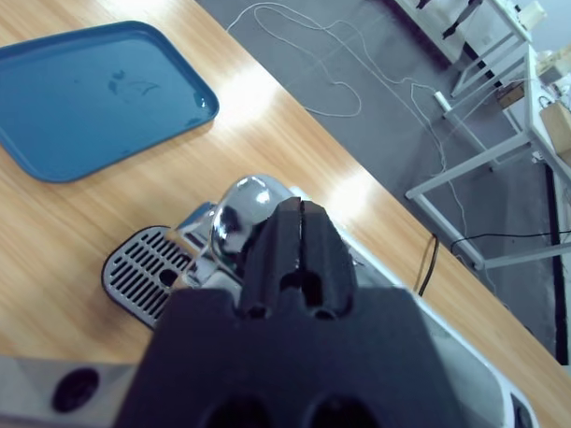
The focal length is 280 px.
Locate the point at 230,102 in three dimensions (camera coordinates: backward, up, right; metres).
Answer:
(-0.418, 0.165, -0.081)

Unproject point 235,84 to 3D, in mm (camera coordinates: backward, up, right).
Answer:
(-436, 199, -78)

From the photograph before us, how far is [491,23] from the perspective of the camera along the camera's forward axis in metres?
3.204

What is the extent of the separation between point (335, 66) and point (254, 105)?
1834 mm

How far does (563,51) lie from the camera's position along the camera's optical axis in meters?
1.581

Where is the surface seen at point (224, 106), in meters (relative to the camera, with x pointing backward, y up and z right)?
(-0.410, 0.157, -0.088)

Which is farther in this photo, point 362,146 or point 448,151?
point 448,151

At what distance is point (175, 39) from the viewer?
0.413 metres

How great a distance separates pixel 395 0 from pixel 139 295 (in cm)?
390.0

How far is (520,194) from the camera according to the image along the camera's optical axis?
2.662 metres

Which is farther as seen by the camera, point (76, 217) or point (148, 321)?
point (76, 217)

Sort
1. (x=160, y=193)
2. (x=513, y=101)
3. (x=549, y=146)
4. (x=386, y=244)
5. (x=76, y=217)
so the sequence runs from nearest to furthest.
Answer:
1. (x=76, y=217)
2. (x=160, y=193)
3. (x=386, y=244)
4. (x=549, y=146)
5. (x=513, y=101)

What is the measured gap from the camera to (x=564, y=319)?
201.5cm

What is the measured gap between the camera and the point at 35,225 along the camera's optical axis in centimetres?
25.3

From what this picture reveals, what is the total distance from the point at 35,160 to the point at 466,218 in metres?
2.361

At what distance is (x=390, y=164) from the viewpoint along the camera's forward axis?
1863 mm

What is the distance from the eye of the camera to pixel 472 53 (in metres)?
3.482

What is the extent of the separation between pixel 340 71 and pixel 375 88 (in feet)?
1.094

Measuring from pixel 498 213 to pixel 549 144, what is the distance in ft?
4.363

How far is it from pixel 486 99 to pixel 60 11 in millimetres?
3986

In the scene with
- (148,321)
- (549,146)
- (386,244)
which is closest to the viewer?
(148,321)

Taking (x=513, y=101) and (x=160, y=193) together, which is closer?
(x=160, y=193)

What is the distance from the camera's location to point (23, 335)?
220mm
